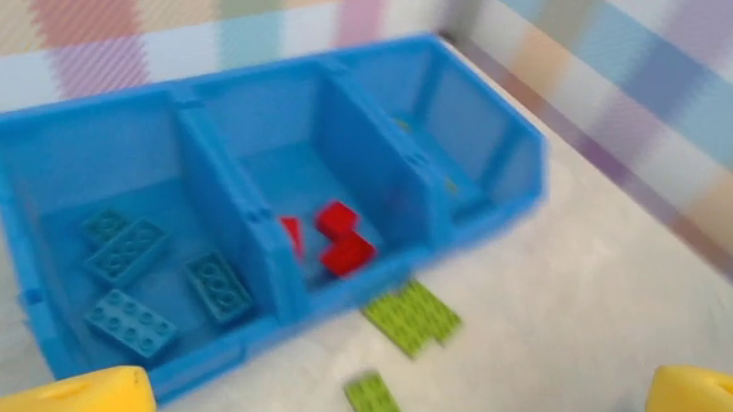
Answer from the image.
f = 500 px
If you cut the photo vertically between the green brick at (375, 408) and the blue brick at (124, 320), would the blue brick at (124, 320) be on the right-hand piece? no
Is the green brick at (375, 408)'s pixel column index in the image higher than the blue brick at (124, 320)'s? yes
